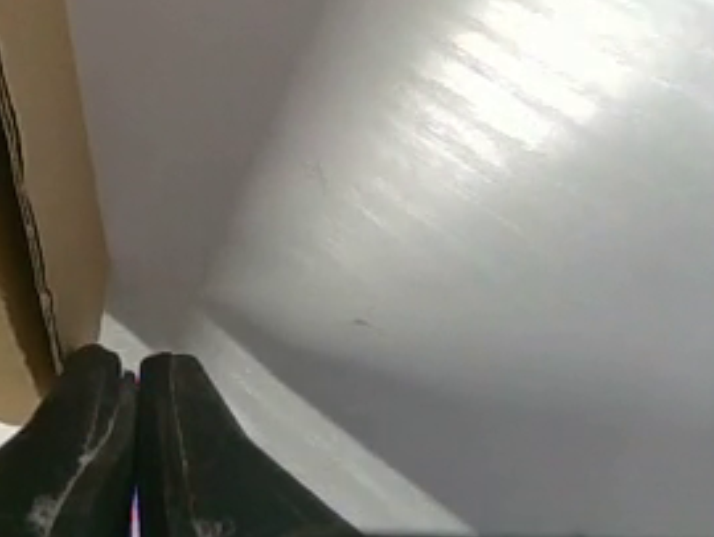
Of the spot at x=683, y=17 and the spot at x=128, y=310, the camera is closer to the spot at x=683, y=17.
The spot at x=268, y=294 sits 16 centimeters from the camera.
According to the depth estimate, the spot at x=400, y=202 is 14 centimeters from the camera.
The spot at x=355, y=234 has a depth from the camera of 15 centimeters.
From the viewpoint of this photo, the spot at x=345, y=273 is 15 centimeters away.
